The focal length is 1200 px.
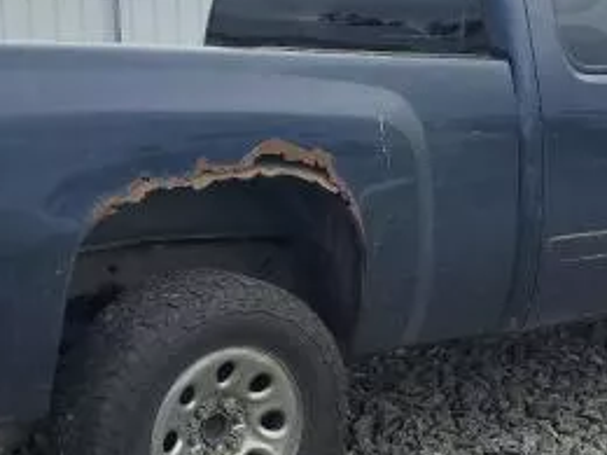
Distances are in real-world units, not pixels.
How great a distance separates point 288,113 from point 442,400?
1844 mm

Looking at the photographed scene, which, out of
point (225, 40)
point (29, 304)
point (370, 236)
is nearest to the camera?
point (29, 304)

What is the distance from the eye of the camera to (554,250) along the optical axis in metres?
3.78

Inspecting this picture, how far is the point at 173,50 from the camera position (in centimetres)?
300

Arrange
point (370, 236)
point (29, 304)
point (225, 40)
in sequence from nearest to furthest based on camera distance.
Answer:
point (29, 304) < point (370, 236) < point (225, 40)

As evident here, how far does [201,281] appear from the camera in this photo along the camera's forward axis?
10.2ft

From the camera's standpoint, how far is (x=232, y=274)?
10.5 feet

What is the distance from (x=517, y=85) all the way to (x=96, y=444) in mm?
1675

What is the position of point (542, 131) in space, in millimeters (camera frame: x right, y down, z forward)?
(736, -293, 3688)

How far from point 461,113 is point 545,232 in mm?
524

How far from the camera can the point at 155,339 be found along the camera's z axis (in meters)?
2.92

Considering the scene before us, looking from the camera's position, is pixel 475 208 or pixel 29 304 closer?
pixel 29 304

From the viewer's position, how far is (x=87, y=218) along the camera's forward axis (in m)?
2.80

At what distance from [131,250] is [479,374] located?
211cm

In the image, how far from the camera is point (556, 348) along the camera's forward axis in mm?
5253

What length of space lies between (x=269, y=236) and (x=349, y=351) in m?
0.41

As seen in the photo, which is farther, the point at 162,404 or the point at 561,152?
the point at 561,152

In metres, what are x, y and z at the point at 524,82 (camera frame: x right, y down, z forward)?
(0.67, -0.44, 3.65)

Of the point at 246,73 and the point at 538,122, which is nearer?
the point at 246,73

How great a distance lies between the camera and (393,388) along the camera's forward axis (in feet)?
15.5

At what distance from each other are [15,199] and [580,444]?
7.70 feet

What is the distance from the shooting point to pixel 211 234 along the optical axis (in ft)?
10.9

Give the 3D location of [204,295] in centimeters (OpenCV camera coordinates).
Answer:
(-25, 17, 304)
